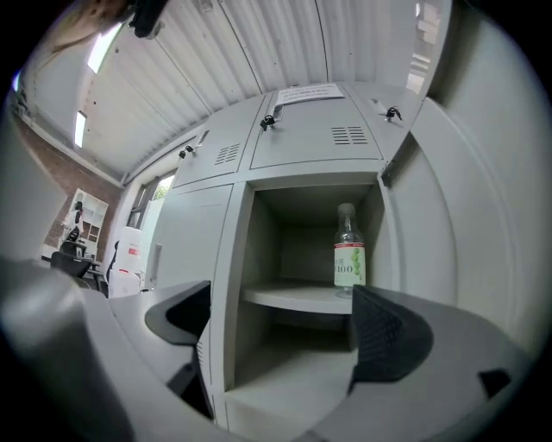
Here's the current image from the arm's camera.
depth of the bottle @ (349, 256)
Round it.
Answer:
about 22 centimetres
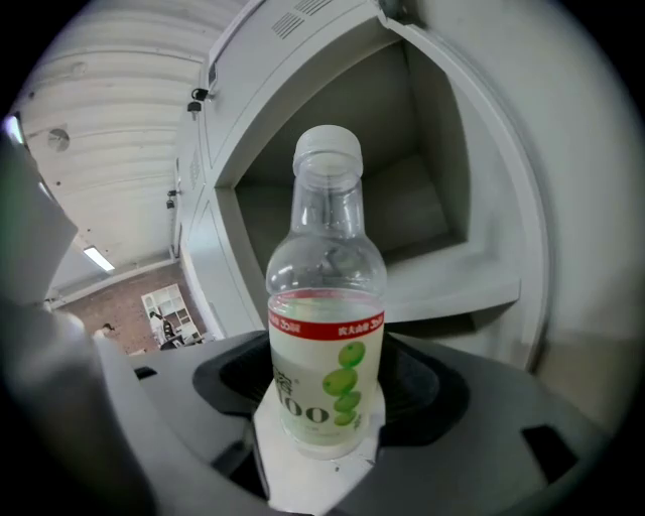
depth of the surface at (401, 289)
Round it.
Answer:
about 16 centimetres
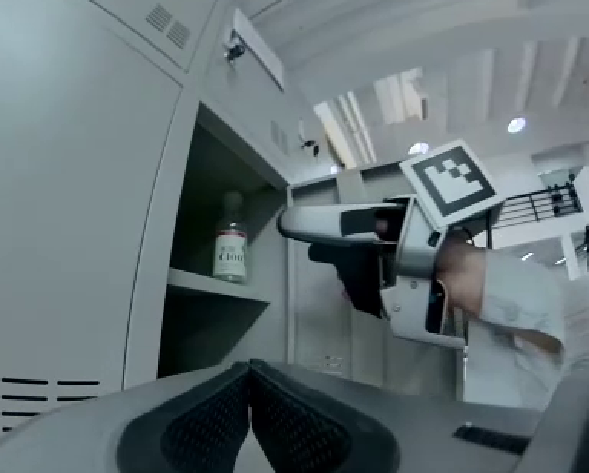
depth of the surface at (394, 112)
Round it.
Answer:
about 389 centimetres
